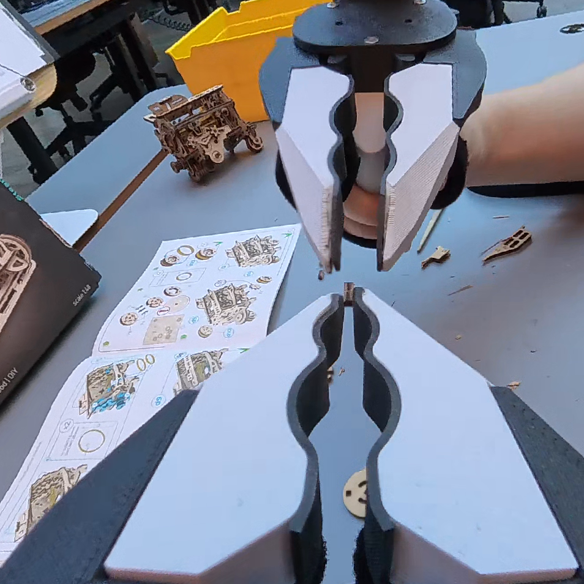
> Estimate how far from the lens the spot at 378,166 is. Give it in cm.
24.7 centimeters
> Estimate how far from the lens the spot at 220,360 is. Give it in cm.
33.9 centimeters
> Estimate how far from the lens the spot at 117,342 is. Give it in cm.
39.3 centimeters
> Estimate how far from the lens the spot at 190,240 is. Give it in cm.
49.3 centimeters
> Estimate how far from the lens the spot at 23,547 is. Give it in cm.
6.9 centimeters
> Estimate how far from the lens the spot at 258,316 is. Give it in cm.
36.5 centimeters
> The spot at 425,255 is how far from the camera? Give it in cm.
37.3 centimeters
